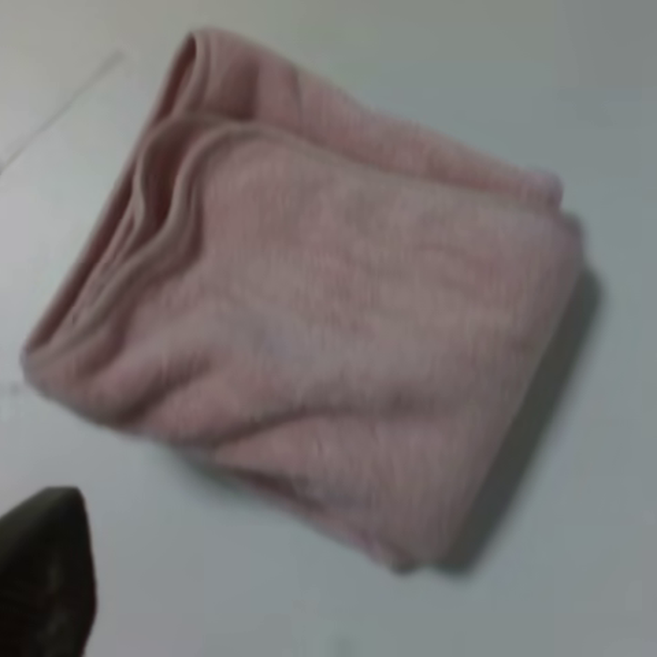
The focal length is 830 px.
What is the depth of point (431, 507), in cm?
32.1
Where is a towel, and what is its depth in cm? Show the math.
Pixel: (311, 307)
Opposite edges: (112, 196), (523, 397)
Apparent size = sqrt((523 - 112)^2 + (397 - 196)^2) = 458 px
Real size: about 18.7 cm
Distance from the camera = focal length * real size / apparent size = 830 * 18.7 / 458 = 33.9 cm
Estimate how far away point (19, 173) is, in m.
0.40
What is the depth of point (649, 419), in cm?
38.8
